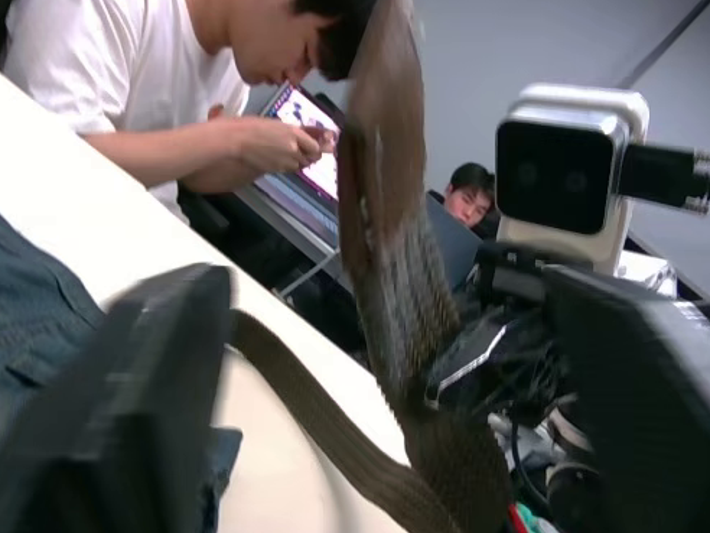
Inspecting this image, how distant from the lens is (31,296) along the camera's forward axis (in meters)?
0.319

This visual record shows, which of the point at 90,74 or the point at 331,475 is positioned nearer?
the point at 331,475

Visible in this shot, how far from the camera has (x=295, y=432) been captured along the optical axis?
0.428m

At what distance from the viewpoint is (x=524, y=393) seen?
17.8 cm

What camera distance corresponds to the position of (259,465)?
0.370m

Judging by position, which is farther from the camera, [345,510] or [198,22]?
[198,22]

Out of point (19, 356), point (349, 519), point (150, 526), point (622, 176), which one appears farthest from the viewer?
point (349, 519)

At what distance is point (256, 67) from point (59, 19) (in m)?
0.257

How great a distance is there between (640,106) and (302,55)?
0.682m

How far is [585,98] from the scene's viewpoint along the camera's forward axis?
19.7cm

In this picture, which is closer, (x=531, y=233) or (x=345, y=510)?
(x=531, y=233)

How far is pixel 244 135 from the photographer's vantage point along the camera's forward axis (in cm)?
82.6

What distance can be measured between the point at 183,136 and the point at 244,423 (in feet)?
1.693

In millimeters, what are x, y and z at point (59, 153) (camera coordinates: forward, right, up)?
(522, -273, 104)

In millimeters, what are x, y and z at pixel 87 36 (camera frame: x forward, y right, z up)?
(722, -343, 294)

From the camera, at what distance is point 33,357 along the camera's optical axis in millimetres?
282

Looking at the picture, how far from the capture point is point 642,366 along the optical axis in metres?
0.071

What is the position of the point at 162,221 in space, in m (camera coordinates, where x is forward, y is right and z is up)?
(0.571, -0.193, 0.045)

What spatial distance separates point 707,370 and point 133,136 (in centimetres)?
78.0

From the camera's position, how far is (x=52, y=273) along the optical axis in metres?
0.352

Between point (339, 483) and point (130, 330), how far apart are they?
0.383 m

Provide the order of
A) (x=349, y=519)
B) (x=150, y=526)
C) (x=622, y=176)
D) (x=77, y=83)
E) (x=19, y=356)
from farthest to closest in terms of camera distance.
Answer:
(x=77, y=83) > (x=349, y=519) > (x=19, y=356) > (x=622, y=176) > (x=150, y=526)

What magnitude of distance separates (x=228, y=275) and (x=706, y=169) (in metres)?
0.156
